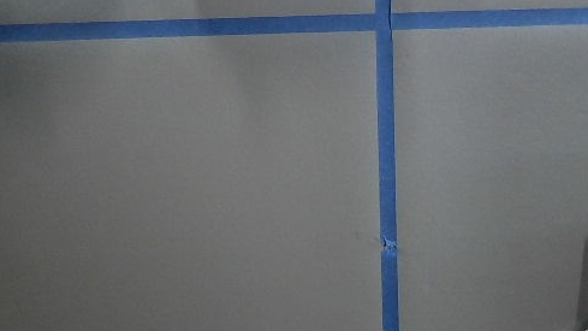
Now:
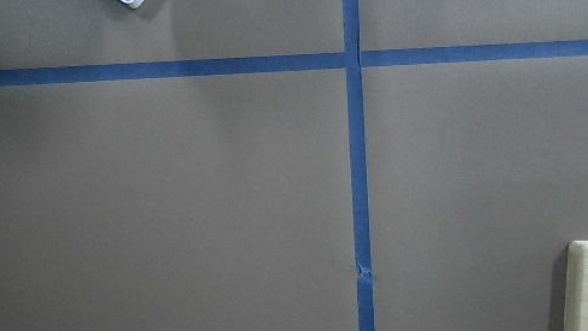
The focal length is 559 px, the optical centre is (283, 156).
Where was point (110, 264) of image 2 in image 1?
[124, 231]
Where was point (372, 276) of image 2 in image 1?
[397, 249]
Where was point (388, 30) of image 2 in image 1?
out of view
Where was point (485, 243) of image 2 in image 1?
[515, 218]
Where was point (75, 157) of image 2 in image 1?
[89, 118]
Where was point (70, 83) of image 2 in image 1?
[85, 40]
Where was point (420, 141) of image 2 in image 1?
[451, 109]
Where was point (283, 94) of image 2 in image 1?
[309, 57]
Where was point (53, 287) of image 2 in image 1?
[65, 254]
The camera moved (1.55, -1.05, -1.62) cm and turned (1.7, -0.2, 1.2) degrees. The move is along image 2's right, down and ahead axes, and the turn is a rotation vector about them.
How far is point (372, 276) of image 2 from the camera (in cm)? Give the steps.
In image 1: (397, 249)
Lens distortion: small
Corrected for the turn = (397, 249) rotated by (-1.7, 0.2, -1.2) degrees = (402, 264)
Disparity in x = 402 - 372 = 30 px
Pixels from centre = 402 - 283 = 119 px
Depth = (focal length * move right - pixels from centre * move ahead) / disparity = (559 * 1.55 - 119 * (-1.62)) / 30 = (866.45 - (-192.78)) / 30 = 1059.23 / 30 = 35.3 cm
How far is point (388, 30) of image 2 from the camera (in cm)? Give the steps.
In image 1: out of view, so can't triangulate
Depth by eye ~ 34.9 cm
